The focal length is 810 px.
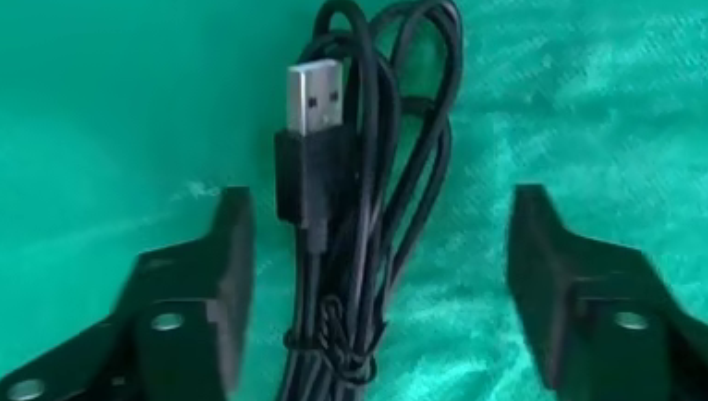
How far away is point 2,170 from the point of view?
142mm

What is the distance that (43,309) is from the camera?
148 millimetres

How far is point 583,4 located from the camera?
0.487 feet

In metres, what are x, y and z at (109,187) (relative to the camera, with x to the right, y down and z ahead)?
(-0.044, -0.002, 0.145)

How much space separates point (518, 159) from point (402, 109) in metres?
0.025

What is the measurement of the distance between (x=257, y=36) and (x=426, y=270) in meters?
0.054

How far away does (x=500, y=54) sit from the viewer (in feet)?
0.486

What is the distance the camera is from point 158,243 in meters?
0.148

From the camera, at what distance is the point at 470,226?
6.07 inches

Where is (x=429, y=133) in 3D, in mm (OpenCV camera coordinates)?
(13, -12, 143)

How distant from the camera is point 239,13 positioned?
14.1 cm

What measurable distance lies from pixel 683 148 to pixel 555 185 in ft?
0.085

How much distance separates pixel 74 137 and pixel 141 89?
0.048 ft

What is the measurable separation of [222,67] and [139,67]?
0.048 feet

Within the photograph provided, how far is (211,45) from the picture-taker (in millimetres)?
142

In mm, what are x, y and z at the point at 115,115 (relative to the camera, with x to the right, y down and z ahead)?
(-42, -15, 142)

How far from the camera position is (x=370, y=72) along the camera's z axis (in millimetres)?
135

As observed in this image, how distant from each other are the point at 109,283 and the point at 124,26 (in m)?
0.047
